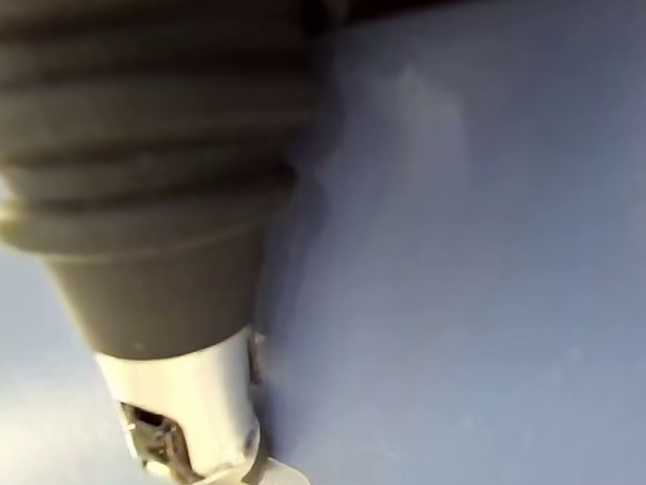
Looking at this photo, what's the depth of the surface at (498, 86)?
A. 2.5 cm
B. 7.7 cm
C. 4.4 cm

B

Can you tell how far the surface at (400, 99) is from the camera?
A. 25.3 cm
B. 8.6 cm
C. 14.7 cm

B

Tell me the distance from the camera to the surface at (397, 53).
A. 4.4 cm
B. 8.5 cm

B

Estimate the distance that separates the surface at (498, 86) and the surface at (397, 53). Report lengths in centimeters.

2.2 cm.

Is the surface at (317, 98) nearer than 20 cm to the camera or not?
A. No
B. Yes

B

